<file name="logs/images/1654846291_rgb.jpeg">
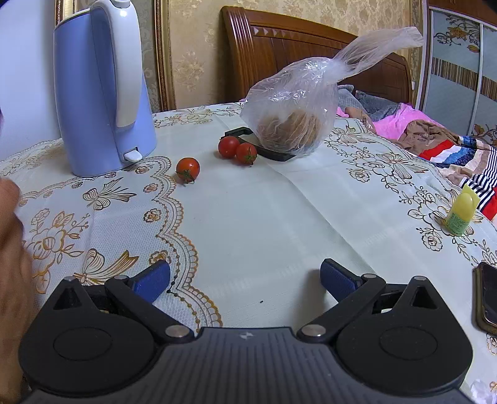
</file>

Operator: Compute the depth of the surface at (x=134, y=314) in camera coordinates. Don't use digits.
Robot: Sixty-two millimetres
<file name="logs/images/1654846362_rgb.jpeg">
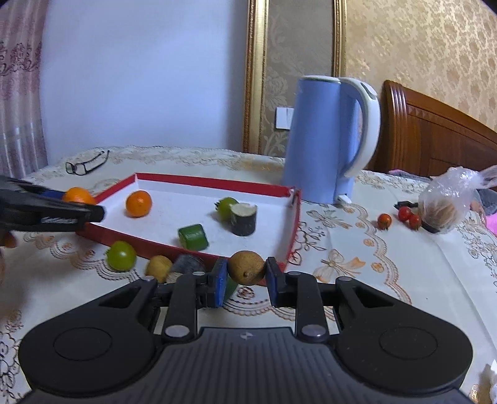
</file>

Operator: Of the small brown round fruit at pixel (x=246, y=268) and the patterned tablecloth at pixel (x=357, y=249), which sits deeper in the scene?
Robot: The patterned tablecloth
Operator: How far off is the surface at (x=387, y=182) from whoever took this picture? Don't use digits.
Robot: Five hundred forty-four millimetres
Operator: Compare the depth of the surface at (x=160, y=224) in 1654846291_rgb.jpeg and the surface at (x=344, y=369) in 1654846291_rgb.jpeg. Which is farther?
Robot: The surface at (x=160, y=224) in 1654846291_rgb.jpeg
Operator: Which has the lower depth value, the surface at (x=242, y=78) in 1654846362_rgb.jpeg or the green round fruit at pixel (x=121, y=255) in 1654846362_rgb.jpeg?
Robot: The green round fruit at pixel (x=121, y=255) in 1654846362_rgb.jpeg
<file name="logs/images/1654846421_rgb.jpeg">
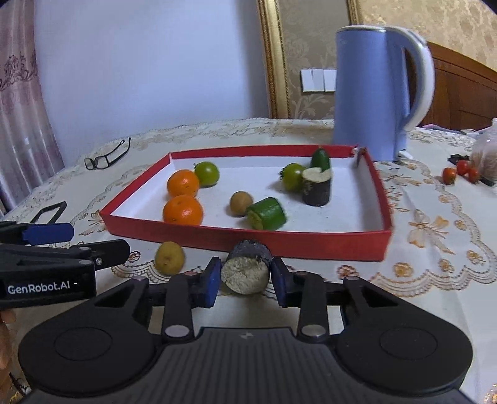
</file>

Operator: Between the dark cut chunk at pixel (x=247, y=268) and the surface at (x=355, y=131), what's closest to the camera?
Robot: The dark cut chunk at pixel (x=247, y=268)
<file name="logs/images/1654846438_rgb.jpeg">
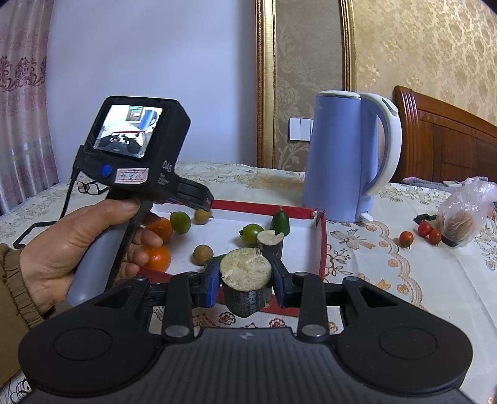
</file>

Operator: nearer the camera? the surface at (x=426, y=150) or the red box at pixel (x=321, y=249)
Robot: The red box at pixel (x=321, y=249)
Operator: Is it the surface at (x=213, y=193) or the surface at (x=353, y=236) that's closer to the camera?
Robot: The surface at (x=353, y=236)
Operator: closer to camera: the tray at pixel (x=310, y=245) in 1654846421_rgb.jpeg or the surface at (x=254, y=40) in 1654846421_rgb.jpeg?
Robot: The tray at pixel (x=310, y=245) in 1654846421_rgb.jpeg
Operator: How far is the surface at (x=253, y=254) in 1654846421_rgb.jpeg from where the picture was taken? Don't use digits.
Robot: One hundred thirty-six millimetres
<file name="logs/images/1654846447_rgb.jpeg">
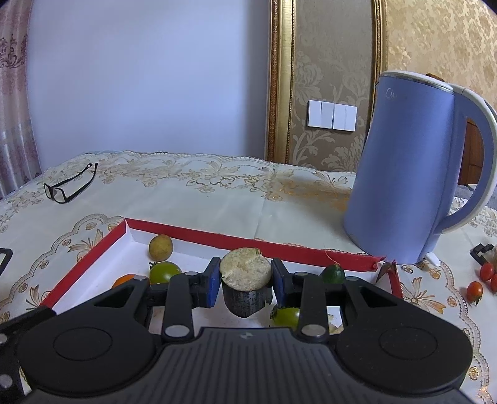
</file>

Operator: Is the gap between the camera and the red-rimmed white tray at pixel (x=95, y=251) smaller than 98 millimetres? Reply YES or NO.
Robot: NO
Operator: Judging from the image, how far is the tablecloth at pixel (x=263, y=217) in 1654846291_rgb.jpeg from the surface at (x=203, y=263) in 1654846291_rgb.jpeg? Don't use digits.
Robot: Sixty-six millimetres
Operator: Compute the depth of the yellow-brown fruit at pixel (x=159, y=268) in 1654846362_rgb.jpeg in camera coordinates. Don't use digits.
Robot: Two hundred nineteen millimetres
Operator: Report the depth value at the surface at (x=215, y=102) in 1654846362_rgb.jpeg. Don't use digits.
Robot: Nine hundred forty-five millimetres
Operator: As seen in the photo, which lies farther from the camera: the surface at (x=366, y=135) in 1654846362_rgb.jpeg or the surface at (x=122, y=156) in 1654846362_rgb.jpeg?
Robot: The surface at (x=122, y=156) in 1654846362_rgb.jpeg
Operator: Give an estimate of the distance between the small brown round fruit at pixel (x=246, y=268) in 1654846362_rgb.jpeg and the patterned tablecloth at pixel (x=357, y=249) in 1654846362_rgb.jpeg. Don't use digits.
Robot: Two hundred eighteen millimetres
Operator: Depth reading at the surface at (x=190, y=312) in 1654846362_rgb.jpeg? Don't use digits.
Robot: Sixty-six millimetres
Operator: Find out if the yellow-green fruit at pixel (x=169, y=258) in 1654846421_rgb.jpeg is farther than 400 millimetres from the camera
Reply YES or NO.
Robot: NO
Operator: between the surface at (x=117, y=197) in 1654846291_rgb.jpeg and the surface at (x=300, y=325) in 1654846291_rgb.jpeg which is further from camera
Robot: The surface at (x=117, y=197) in 1654846291_rgb.jpeg
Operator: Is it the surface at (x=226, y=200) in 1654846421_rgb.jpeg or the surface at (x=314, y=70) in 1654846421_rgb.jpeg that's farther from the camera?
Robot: The surface at (x=314, y=70) in 1654846421_rgb.jpeg
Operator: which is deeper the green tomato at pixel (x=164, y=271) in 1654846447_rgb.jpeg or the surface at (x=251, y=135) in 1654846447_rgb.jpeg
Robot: The surface at (x=251, y=135) in 1654846447_rgb.jpeg
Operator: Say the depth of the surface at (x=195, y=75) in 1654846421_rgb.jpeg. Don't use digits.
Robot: Eight hundred fifty-four millimetres
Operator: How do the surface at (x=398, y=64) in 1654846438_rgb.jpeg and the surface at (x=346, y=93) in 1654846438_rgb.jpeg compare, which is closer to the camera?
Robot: The surface at (x=346, y=93) in 1654846438_rgb.jpeg
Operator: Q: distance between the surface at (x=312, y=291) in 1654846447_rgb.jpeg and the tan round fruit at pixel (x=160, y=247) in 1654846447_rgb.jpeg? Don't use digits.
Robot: Two hundred three millimetres
